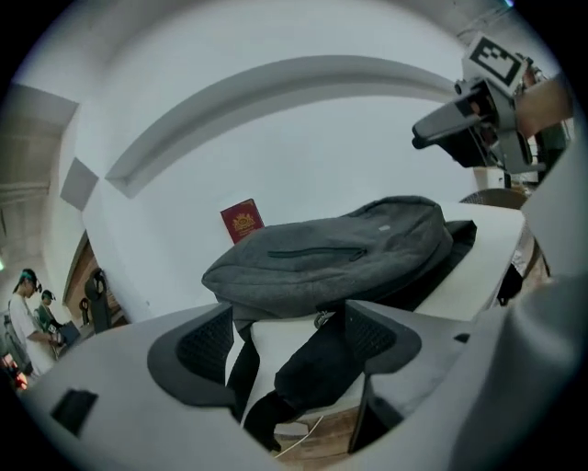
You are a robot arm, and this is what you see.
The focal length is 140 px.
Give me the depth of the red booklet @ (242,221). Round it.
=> 58 centimetres
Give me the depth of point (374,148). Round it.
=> 59 centimetres
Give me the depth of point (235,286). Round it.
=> 18 centimetres
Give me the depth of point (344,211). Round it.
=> 65 centimetres
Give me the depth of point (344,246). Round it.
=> 23 centimetres
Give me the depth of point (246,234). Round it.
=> 59 centimetres
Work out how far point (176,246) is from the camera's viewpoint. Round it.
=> 62 centimetres
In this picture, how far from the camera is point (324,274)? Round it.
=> 16 centimetres
